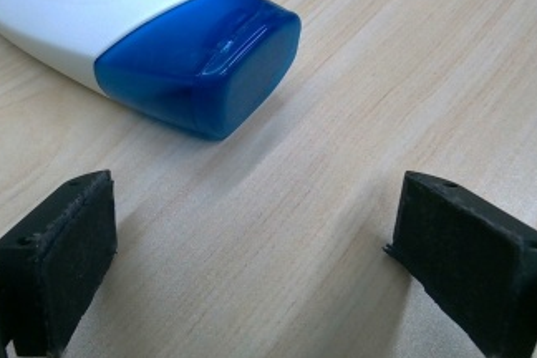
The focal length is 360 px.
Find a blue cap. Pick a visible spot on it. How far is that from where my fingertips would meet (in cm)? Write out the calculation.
Where the fingertips would meet: at (256, 188), depth ~ 11.2 cm
Blue cap: at (196, 68), depth ~ 9.7 cm
Forward = object depth - fingertip depth = 9.7 - 11.2 = -1.5 cm
Right of the fingertips ~ -1.8 cm
Down from the fingertips ~ -3.3 cm
Straight-line distance = sqrt(forward**2 + right**2 + down**2) = sqrt((-1.5)**2 + (-1.8)**2 + (-3.3)**2) = 4.0 cm
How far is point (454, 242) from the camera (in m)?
0.072
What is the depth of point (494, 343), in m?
0.064
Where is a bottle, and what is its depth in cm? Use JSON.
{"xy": [166, 37], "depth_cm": 9.9}
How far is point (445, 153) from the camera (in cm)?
11.8
